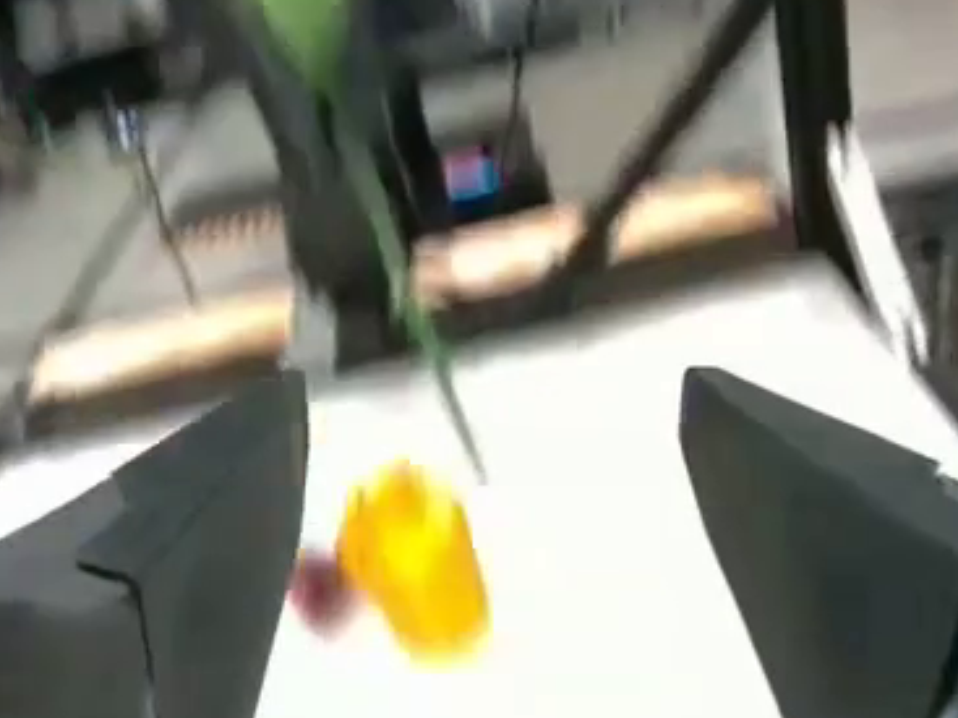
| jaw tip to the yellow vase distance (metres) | 0.347 |
